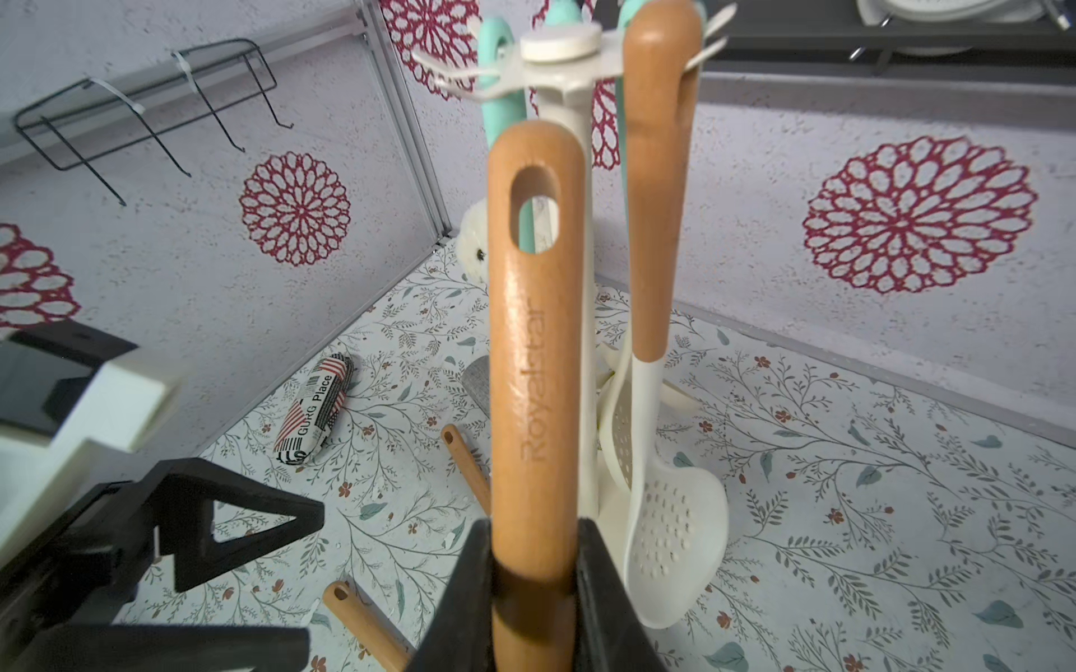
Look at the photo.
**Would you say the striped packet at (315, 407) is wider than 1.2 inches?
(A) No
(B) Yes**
(B) Yes

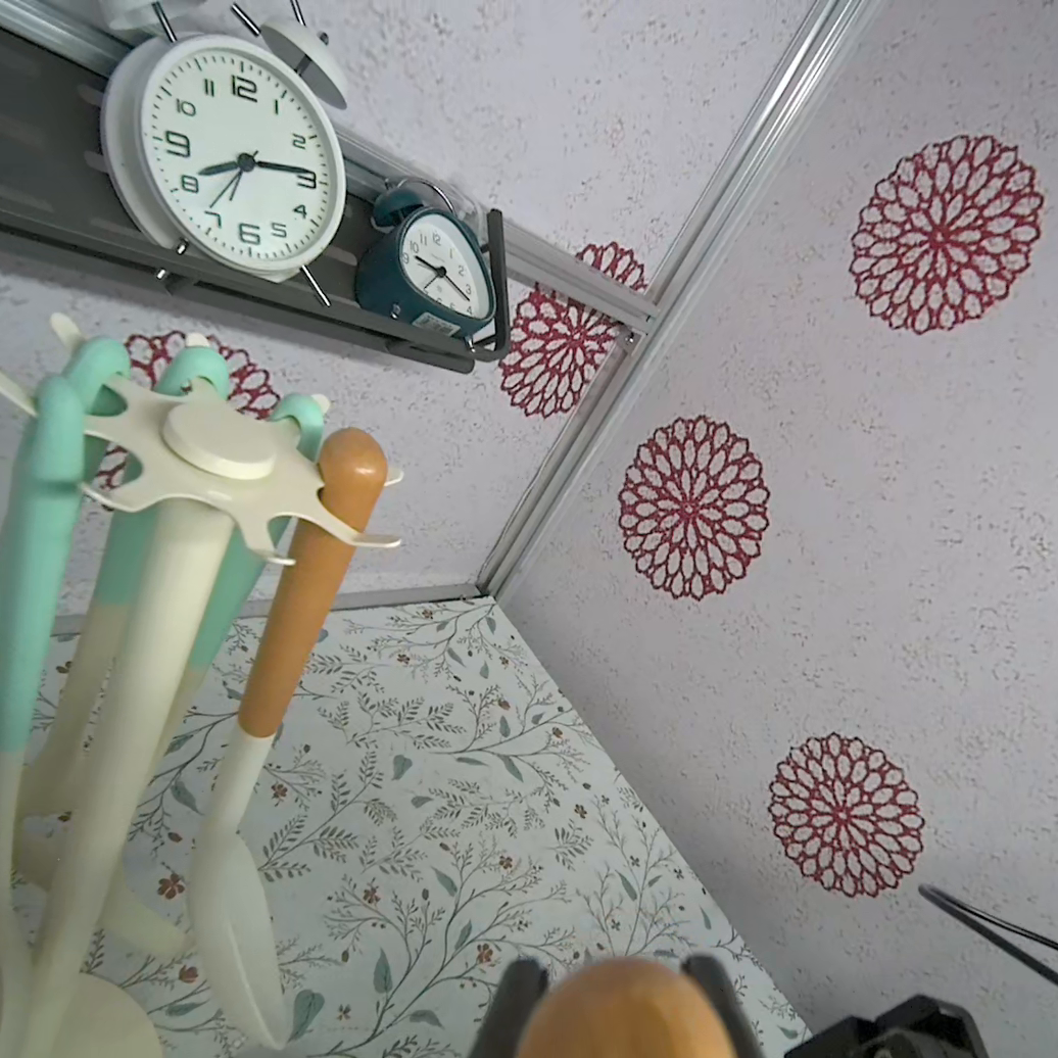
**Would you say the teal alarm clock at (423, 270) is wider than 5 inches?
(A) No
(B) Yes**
(A) No

